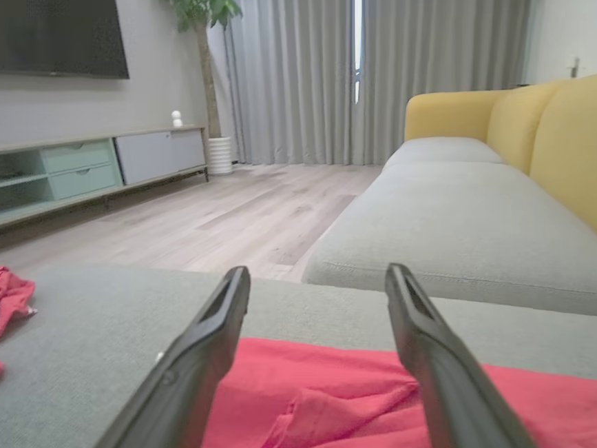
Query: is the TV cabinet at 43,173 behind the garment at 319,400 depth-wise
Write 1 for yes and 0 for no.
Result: 1
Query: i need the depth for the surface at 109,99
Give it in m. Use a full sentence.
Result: Measured from the camera, the surface at 109,99 is 2.605 meters away.
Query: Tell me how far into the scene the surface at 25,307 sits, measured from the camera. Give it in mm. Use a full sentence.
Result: The surface at 25,307 is at a depth of 400 millimeters.
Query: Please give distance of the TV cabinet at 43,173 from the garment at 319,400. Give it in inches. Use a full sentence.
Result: The distance separating the TV cabinet at 43,173 and the garment at 319,400 is roughly 88.1 inches.
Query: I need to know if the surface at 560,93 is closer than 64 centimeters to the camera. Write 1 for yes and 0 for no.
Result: 0
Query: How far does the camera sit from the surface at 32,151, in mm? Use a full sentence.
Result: The camera is separated from the surface at 32,151 by 1873 millimeters.
